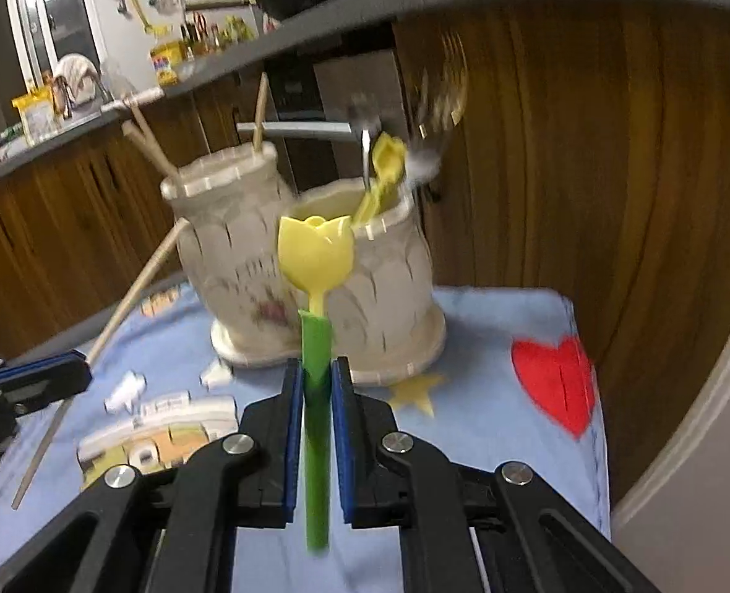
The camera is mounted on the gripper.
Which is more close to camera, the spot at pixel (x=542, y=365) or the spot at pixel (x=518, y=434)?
spot at pixel (x=518, y=434)

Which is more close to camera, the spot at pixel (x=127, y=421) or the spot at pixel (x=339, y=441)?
spot at pixel (x=339, y=441)

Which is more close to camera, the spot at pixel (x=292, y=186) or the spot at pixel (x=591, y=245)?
spot at pixel (x=591, y=245)

